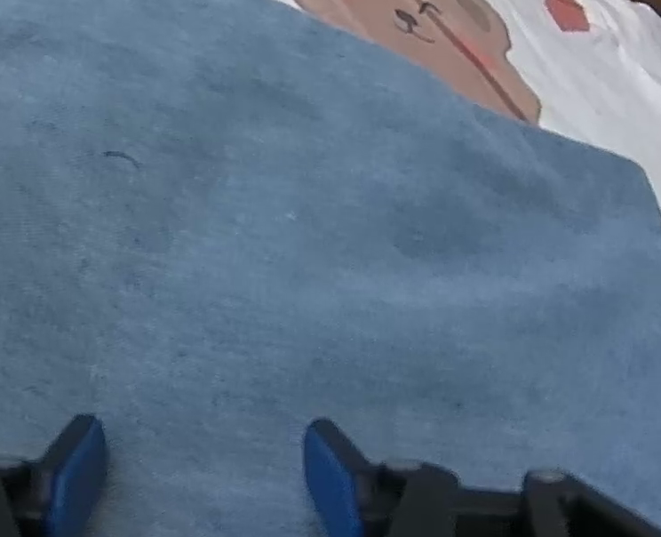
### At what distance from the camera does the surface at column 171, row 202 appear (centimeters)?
I'd estimate 19.2 cm.

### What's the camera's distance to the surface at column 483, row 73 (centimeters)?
38.4 cm or so.

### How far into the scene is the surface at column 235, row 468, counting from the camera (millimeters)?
Depth: 164 mm.

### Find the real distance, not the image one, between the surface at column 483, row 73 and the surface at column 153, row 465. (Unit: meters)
Just about 0.313 m.

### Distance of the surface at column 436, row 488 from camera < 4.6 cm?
no

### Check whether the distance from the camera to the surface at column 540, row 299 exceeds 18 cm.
yes

